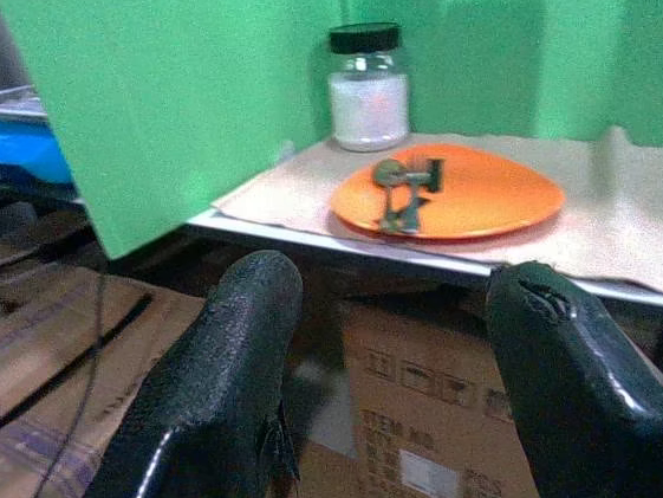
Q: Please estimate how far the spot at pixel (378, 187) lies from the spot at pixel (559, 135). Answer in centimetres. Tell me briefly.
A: I'd say 27.2 centimeters.
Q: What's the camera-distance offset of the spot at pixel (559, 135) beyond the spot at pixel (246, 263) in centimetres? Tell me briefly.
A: Roughly 51.6 centimeters farther from the camera.
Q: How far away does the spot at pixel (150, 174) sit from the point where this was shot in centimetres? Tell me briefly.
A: About 47.0 centimeters from the camera.
